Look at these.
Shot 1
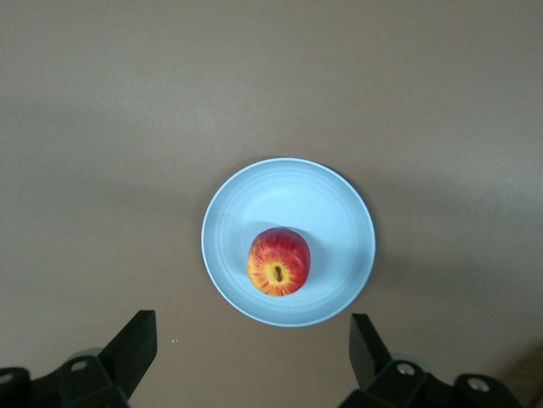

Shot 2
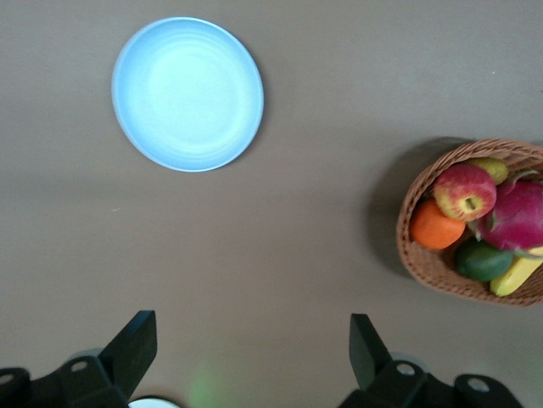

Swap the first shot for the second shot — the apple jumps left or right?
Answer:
right
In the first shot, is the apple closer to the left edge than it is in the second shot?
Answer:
yes
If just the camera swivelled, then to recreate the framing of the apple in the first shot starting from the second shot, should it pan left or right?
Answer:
right
